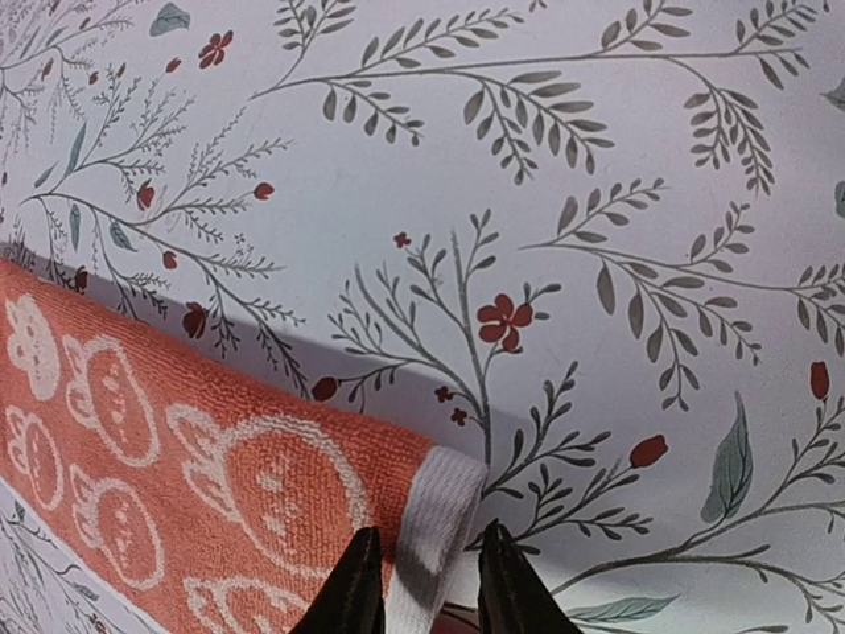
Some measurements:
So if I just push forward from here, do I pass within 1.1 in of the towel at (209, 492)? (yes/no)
no
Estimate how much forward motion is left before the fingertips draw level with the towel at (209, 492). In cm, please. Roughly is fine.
2 cm ahead.
